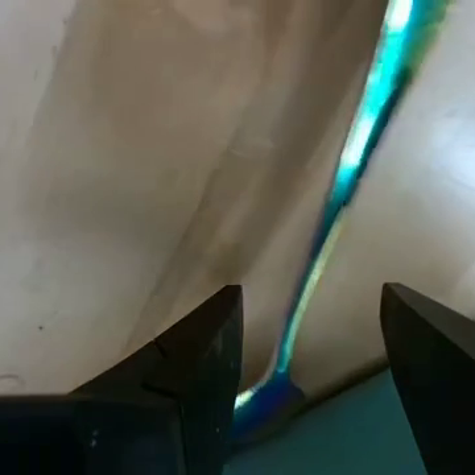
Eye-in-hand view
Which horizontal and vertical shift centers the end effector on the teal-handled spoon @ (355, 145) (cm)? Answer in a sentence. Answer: Move 0.9 centimetres right and 3.9 centimetres up to align with the teal-handled spoon @ (355, 145).
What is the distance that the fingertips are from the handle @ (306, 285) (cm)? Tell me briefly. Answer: Looks like 2.3 centimetres.
